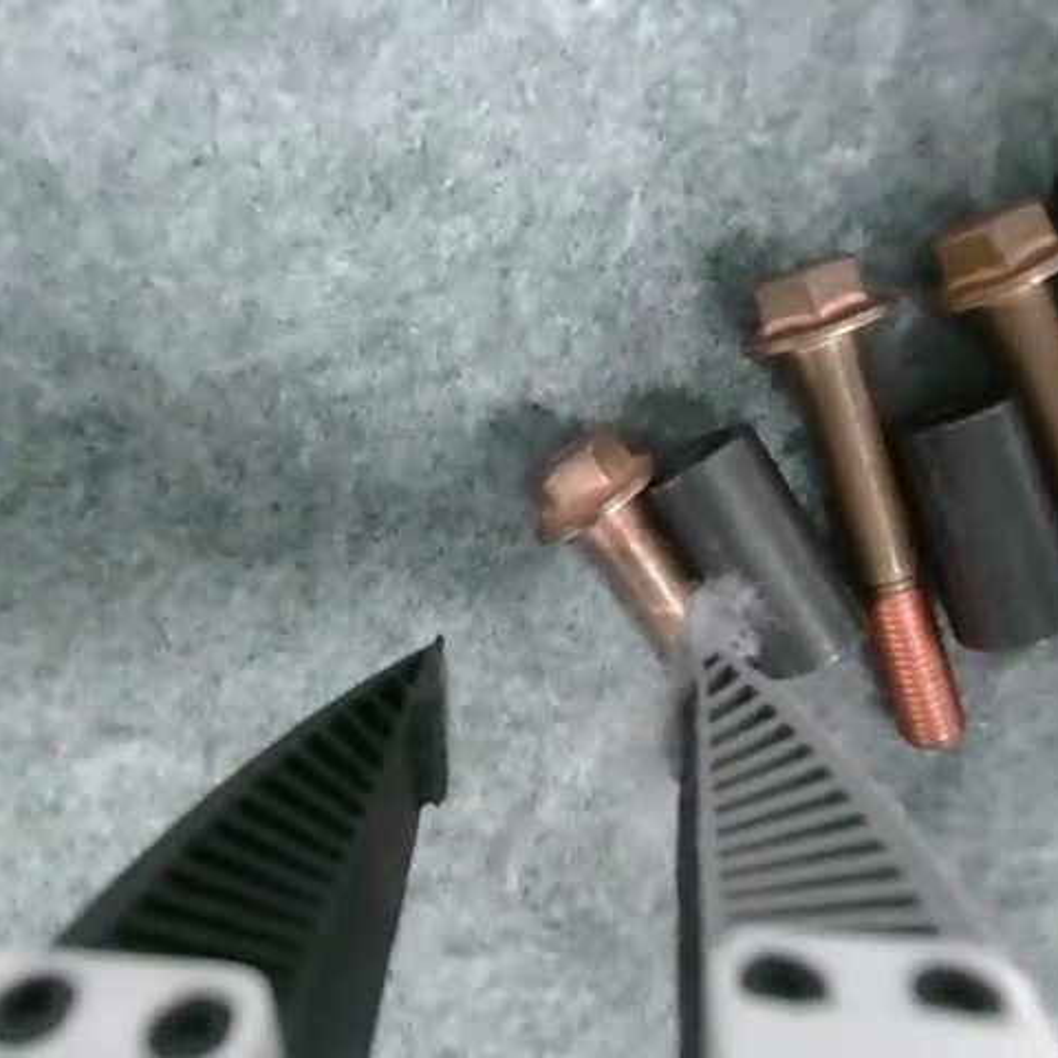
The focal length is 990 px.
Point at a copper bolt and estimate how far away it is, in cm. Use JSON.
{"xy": [594, 483], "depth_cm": 13.4}
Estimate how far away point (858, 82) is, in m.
0.138
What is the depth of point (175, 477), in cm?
15.0
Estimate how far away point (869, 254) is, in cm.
14.1
